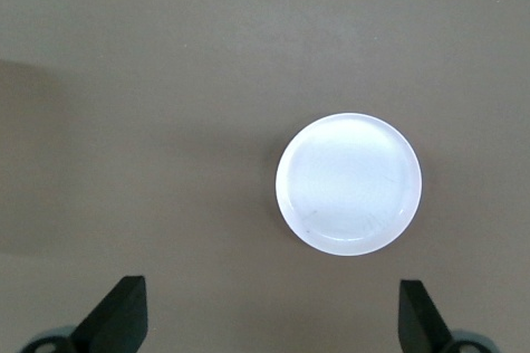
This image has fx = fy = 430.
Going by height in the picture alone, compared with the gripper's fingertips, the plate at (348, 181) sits higher.
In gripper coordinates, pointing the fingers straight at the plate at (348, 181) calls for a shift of 7.1 centimeters to the right and 5.0 centimeters down.
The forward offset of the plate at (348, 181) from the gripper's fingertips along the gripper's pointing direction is 39.6 centimeters.
